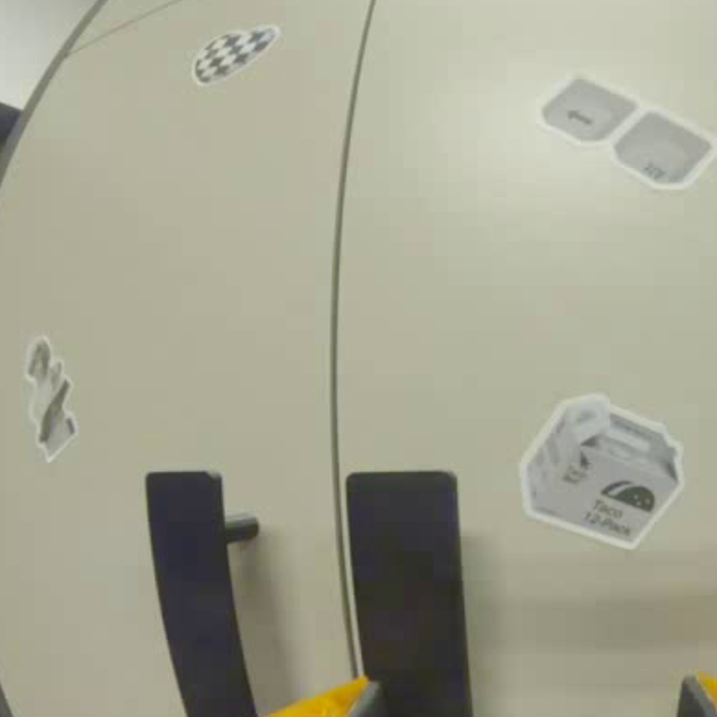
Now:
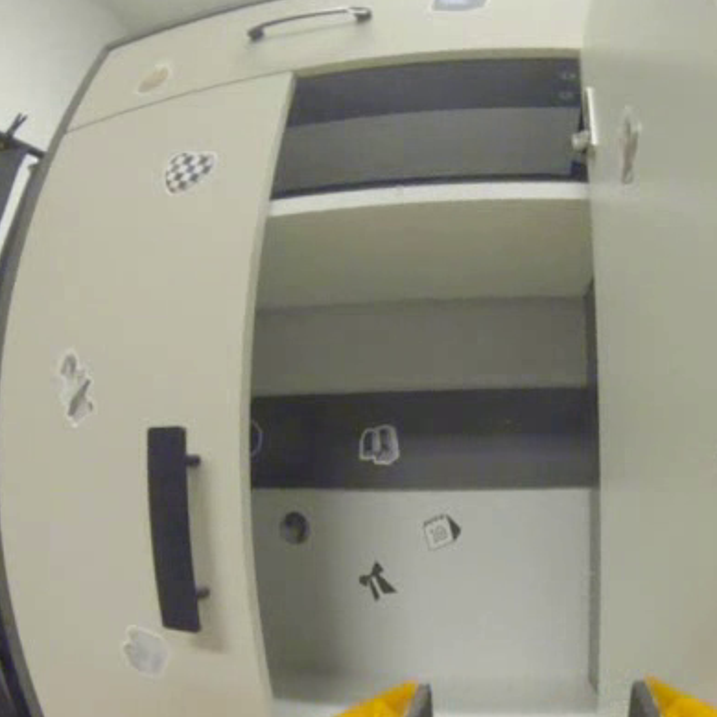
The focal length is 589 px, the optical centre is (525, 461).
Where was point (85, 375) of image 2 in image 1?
[62, 375]
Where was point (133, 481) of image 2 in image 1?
[147, 557]
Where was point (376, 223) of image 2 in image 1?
hidden
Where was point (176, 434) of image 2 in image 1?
[204, 484]
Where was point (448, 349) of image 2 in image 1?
hidden
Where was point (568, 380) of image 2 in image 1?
out of view
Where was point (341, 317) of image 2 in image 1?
hidden
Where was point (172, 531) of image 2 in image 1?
[217, 670]
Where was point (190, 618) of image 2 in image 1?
out of view
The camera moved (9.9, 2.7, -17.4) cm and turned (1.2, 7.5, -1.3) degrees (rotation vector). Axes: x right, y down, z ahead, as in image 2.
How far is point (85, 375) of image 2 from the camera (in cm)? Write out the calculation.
Same point in image 1: (62, 375)
Lens distortion: too large to triangulate
Estimated depth ≈ 34.6 cm
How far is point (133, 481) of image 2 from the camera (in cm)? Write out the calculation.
Same point in image 1: (147, 557)
Lens distortion: too large to triangulate
Estimated depth ≈ 34.9 cm
